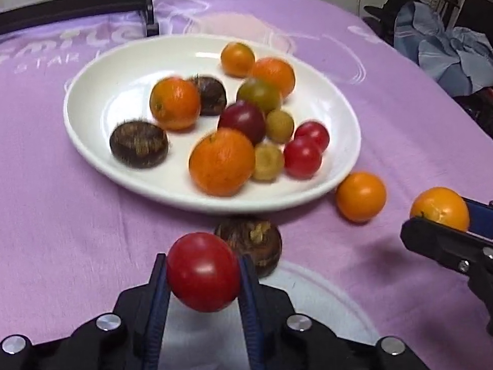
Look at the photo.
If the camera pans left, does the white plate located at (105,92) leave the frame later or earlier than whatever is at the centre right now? Later
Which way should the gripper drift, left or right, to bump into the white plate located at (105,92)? Left
